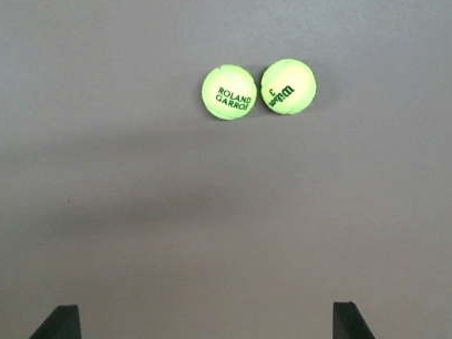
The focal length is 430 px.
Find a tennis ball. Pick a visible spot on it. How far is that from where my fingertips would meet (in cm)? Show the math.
Where the fingertips would meet: pixel (207, 310), depth ~ 16.4 cm
Tennis ball: pixel (228, 92), depth ~ 50.6 cm
Ahead = object depth - fingertip depth = 50.6 - 16.4 = 34.2 cm
Right of the fingertips ~ 0.3 cm
Down from the fingertips ~ -13.3 cm
Straight-line distance = sqrt(ahead**2 + right**2 + down**2) = sqrt(34.2**2 + 0.3**2 + (-13.3)**2) = 36.7 cm
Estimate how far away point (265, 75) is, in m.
0.53
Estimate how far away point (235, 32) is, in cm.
55.2
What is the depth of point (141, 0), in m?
0.54
